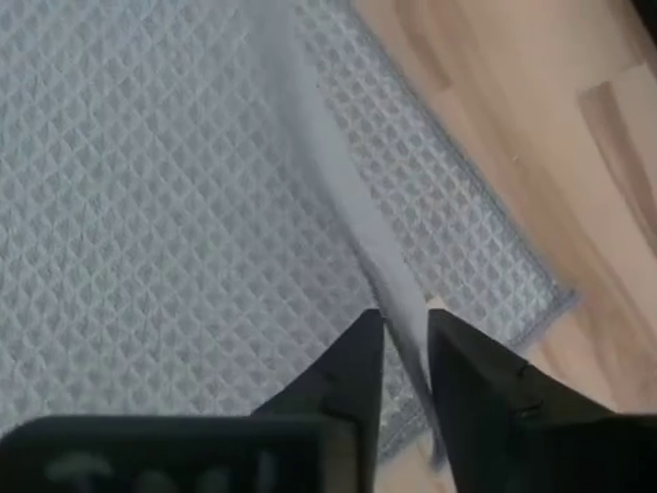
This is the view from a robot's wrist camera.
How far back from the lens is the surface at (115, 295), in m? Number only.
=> 0.165
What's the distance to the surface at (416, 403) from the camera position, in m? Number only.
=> 0.165
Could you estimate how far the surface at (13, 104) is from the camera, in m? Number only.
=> 0.171
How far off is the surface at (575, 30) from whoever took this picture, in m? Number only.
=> 0.184
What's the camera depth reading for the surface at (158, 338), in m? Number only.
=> 0.165
